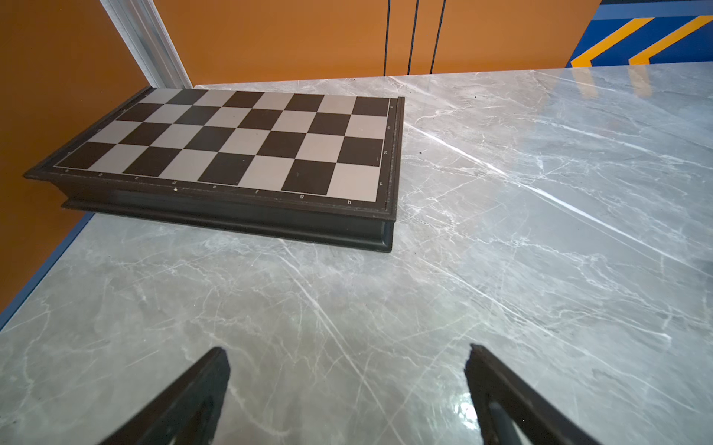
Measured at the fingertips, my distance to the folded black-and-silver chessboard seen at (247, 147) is 18.9 cm.
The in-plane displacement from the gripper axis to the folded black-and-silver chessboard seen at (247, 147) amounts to 8.9 cm to the left and 4.1 cm up.
